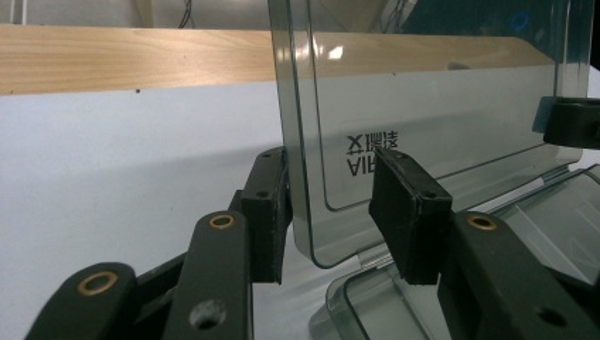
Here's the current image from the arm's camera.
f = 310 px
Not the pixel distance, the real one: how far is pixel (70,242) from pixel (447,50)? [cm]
About 17.7 centimetres, straight-line.

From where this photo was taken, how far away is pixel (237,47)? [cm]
I'd estimate 26.7 centimetres.

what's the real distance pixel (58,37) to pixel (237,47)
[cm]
About 12.7 centimetres apart.

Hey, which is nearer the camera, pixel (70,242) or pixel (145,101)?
Should be pixel (70,242).

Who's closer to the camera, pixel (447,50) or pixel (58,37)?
Pixel (447,50) is closer to the camera.

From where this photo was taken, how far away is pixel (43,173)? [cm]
Roughly 12.9 centimetres.

